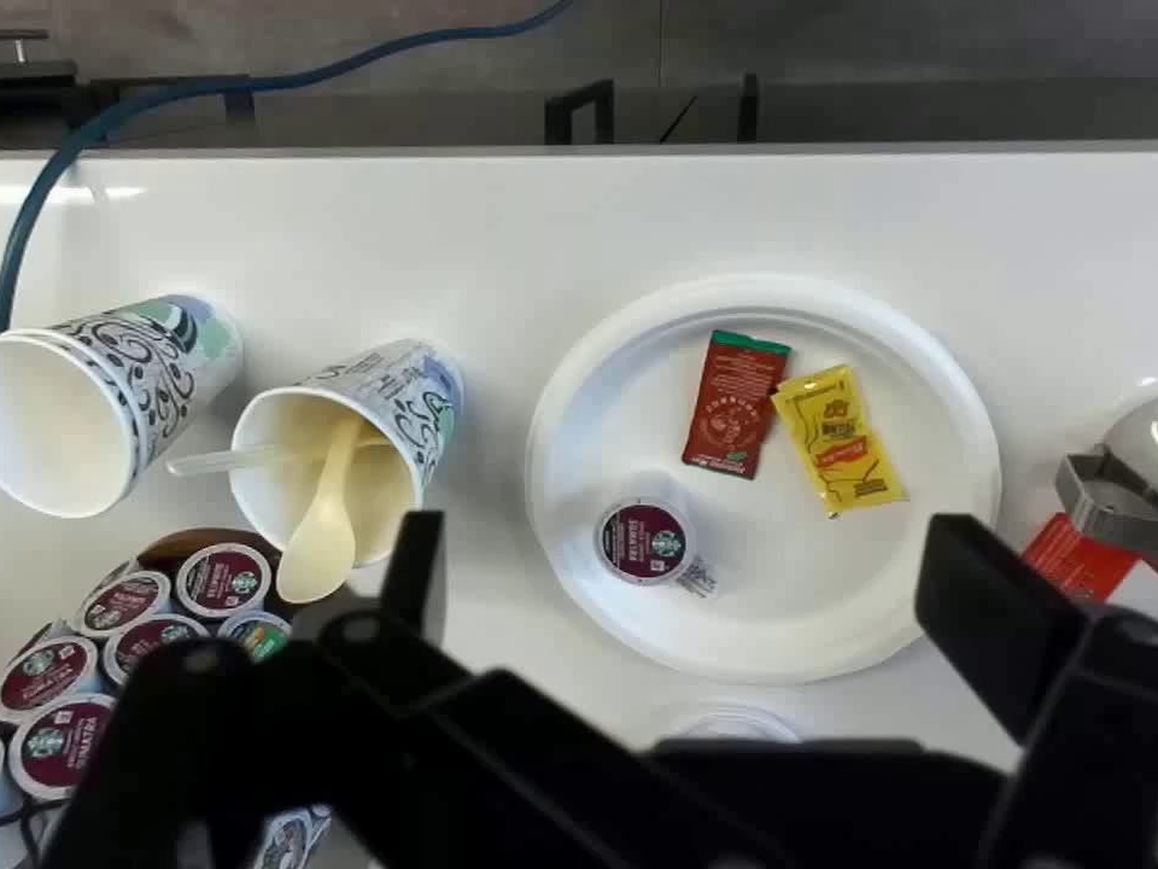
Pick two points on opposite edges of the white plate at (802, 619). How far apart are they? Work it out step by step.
True size ~ 22.0 cm
Opposite edges: (641, 652), (869, 297)
Size in the image = sqrt((869 - 641)**2 + (652 - 297)**2) = 422 px
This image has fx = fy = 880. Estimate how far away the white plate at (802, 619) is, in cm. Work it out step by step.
Depth = focal length * true size / size in the image = 880 * 22.0 / 422 = 45.9 cm
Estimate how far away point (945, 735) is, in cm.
48.8
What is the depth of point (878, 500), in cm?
43.4
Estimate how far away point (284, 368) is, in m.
0.490
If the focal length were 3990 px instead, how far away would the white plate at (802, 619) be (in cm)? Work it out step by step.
Depth = focal length * true size / size in the image = 3990 * 22.0 / 422 = 208.0 cm
